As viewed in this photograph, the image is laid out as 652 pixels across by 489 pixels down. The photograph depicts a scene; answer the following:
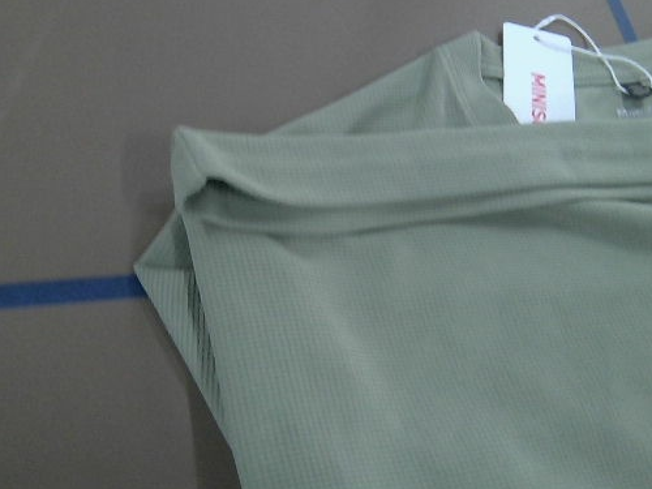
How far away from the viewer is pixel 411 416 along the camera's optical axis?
233mm

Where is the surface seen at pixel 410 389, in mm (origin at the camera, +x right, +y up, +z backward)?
(33, -57, -238)

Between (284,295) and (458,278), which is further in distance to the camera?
(458,278)

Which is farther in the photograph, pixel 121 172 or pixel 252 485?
pixel 121 172

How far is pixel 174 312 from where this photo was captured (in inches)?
9.16

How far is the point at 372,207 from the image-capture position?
26.4 centimetres

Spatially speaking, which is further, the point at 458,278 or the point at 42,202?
the point at 458,278

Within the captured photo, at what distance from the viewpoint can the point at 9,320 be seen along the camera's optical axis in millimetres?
221

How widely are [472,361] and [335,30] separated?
0.175 m

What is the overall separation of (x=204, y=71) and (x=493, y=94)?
146 mm

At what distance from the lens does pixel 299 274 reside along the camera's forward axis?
0.804 ft

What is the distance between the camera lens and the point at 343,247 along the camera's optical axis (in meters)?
0.258

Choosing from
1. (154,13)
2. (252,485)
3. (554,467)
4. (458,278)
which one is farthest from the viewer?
(154,13)

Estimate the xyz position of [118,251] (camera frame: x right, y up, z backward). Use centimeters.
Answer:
(-8.2, -0.3, -23.9)

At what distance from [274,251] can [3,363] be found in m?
0.106

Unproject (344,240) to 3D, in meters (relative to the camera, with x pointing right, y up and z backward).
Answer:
(0.008, 0.002, -0.260)

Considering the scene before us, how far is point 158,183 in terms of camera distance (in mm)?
253

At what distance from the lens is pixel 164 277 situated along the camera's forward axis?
0.777 feet

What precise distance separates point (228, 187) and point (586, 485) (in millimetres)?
185

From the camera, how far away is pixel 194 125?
26.7 cm

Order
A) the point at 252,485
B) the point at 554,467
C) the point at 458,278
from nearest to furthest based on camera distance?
the point at 252,485 → the point at 554,467 → the point at 458,278

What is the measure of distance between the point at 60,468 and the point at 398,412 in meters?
0.121

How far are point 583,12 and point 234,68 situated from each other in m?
0.211
